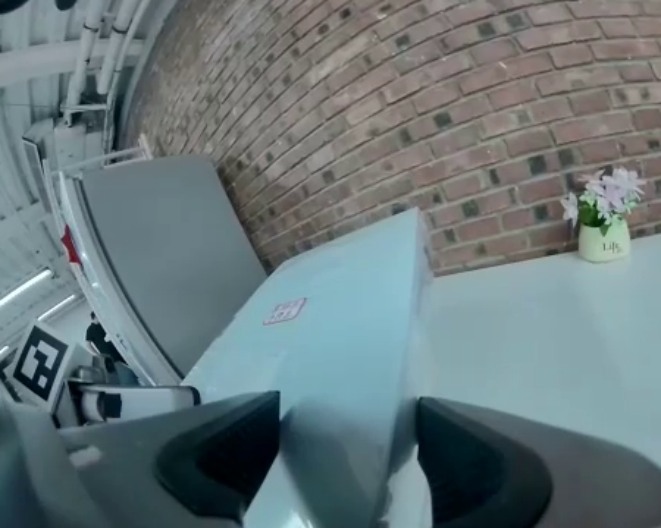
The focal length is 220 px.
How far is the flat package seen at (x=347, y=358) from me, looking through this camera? 10.0 centimetres.
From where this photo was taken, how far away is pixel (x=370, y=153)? 58.8 centimetres.
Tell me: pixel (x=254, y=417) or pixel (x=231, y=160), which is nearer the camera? Pixel (x=254, y=417).
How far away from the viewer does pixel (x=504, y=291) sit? 40.1 centimetres.
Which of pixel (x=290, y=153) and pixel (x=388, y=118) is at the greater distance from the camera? Pixel (x=290, y=153).
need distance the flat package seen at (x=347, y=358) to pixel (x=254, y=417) 4.9 centimetres.
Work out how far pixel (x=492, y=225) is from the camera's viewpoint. 48.8 centimetres.
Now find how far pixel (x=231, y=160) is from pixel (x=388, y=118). 65.3 centimetres.
